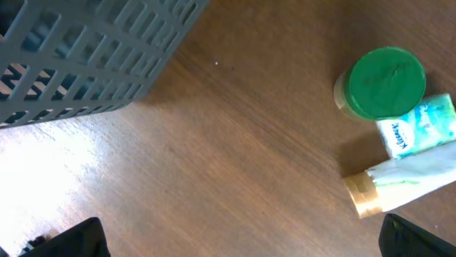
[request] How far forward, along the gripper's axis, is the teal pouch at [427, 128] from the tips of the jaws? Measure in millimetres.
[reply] 198 millimetres
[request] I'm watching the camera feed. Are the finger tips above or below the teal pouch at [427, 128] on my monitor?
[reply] Below
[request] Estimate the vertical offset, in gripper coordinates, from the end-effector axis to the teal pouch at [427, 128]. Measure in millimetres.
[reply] 54 millimetres down
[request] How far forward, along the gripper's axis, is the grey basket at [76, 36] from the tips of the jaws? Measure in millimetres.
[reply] 119 millimetres
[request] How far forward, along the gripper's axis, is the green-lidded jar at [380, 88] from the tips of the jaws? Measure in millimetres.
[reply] 173 millimetres
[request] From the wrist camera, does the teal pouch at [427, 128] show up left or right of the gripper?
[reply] Right
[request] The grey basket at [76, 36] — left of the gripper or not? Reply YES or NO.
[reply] YES
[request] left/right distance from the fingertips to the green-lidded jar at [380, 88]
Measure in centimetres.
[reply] 12.2 centimetres right
